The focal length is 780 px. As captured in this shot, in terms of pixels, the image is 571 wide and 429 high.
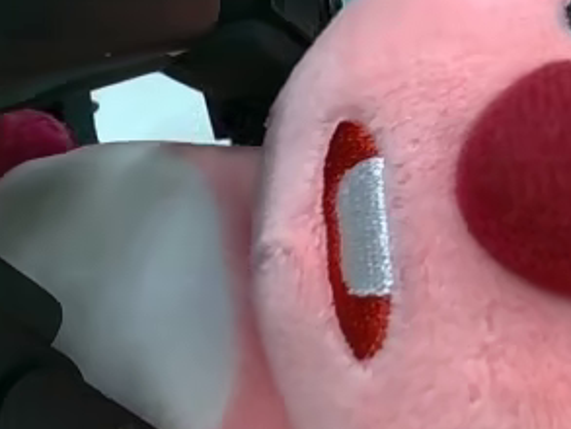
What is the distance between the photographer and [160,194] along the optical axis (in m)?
0.111

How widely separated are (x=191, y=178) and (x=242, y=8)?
2.9 cm

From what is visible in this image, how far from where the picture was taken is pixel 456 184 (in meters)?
0.078

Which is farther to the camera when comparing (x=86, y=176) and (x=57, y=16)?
(x=86, y=176)

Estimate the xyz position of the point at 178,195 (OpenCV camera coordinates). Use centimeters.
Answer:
(-1.5, -0.3, 11.0)

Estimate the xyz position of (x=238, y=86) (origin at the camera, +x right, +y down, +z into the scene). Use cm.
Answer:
(-0.8, -2.1, 12.9)

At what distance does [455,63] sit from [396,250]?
0.020 m

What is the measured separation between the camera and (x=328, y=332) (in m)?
0.082

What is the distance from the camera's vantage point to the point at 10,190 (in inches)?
4.62

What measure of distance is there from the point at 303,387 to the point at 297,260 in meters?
0.014

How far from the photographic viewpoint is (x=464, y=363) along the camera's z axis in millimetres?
75

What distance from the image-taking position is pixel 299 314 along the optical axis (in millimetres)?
84

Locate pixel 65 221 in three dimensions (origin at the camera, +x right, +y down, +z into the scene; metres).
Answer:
(-0.032, 0.001, 0.111)

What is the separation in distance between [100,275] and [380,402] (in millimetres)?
46

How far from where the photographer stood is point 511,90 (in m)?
0.077

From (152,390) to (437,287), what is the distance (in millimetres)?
44

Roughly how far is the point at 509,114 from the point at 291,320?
0.101 ft

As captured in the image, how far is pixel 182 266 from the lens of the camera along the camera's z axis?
105 mm

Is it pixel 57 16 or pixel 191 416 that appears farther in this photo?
pixel 191 416

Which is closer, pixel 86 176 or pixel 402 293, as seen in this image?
pixel 402 293

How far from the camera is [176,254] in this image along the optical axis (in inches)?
4.15
